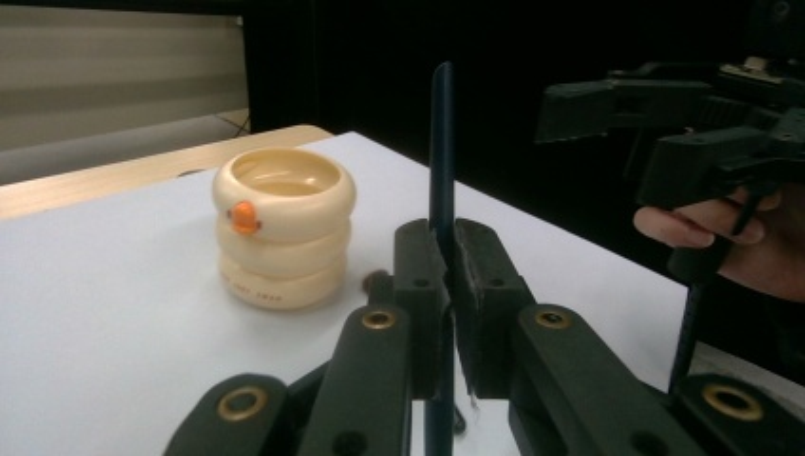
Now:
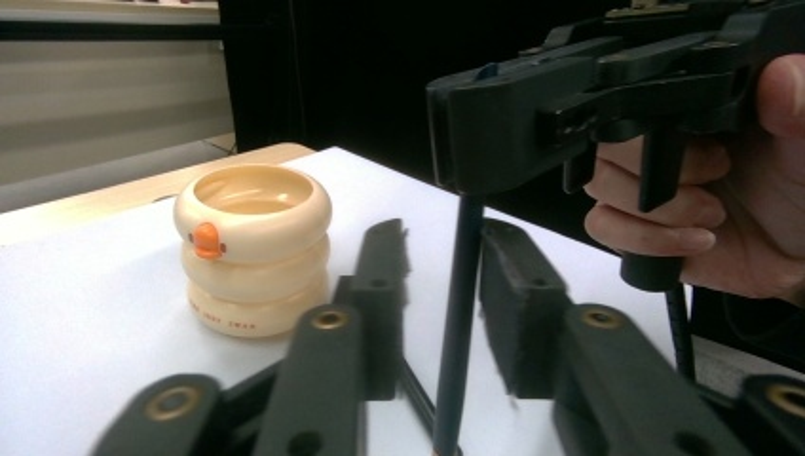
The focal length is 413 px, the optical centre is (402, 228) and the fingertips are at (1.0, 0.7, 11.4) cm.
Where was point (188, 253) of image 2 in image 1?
[223, 228]
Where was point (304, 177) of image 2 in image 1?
[331, 163]
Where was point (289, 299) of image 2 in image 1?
[312, 276]
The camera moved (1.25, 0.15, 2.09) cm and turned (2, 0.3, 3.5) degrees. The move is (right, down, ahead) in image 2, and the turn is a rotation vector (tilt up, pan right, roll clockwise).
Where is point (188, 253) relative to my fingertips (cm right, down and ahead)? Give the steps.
In image 1: (223, 228)
Lens distortion: small
Corrected for the turn = (223, 228) rotated by (-2, -0.3, -3.5) degrees = (221, 253)
Shift in x = 221 - 188 = 33 px
Pixels from centre = 221 - 402 = -181 px
Depth = (focal length * move right - pixels from centre * move ahead) / shift = (413 * 1.25 - (-181) * 2.09) / 33 = (516.25 - (-378.29)) / 33 = 894.54 / 33 = 27.1 cm
Right of the camera = (x - centre x) * depth / focal length = (188 - 402) * 27.1 / 413 = -14.0 cm
Down from the camera = (y - centre y) * depth / focal length = (253 - 228) * 27.1 / 413 = 1.6 cm
From the fingertips = (right, down, depth) - fingertips = (-14.0, 1.6, 27.1) - (1.0, 0.7, 11.4) = (-15.0, 0.9, 15.7) cm
Would closing now pinch that exact spot? no
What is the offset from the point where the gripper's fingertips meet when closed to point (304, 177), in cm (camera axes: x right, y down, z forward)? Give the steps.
In image 1: (331, 163)
Lens distortion: small
Corrected for the turn = (331, 163) rotated by (-2, -0.3, -3.5) degrees = (326, 182)
Shift in x = 326 - 304 = 22 px
Pixels from centre = 326 - 402 = -76 px
Depth = (focal length * move right - pixels from centre * move ahead) / shift = (413 * 1.25 - (-76) * 2.09) / 22 = (516.25 - (-158.84)) / 22 = 675.09 / 22 = 30.7 cm
Right of the camera = (x - centre x) * depth / focal length = (304 - 402) * 30.7 / 413 = -7.3 cm
Down from the camera = (y - centre y) * depth / focal length = (177 - 228) * 30.7 / 413 = -3.8 cm
From the fingertips = (right, down, depth) - fingertips = (-7.3, -3.8, 30.7) - (1.0, 0.7, 11.4) = (-8.3, -4.5, 19.3) cm
Would closing now pinch that exact spot? no
